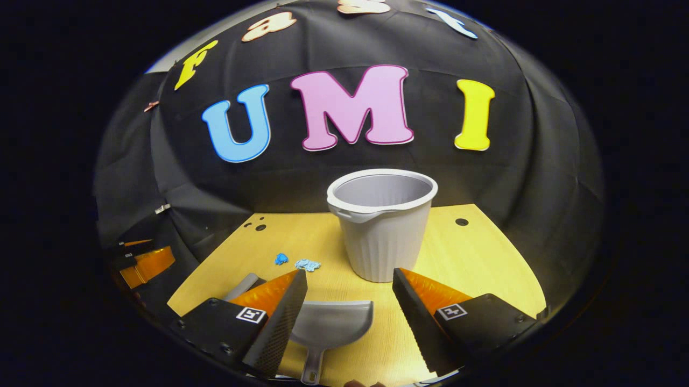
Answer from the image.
front-most of point column 201, row 185, point column 341, row 240 = Point column 341, row 240.
point column 382, row 155 camera distance = 54.0 centimetres.
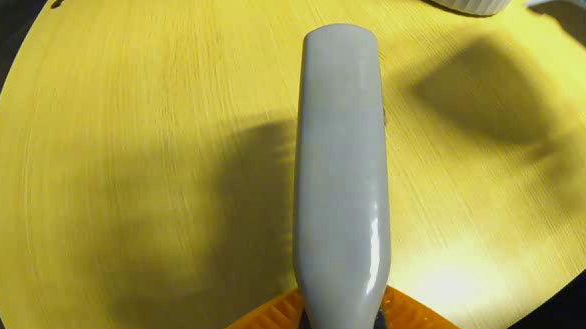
front-most of point column 467, row 261, point column 112, row 9 = Point column 467, row 261.
point column 344, row 49 camera distance = 13.2 centimetres.
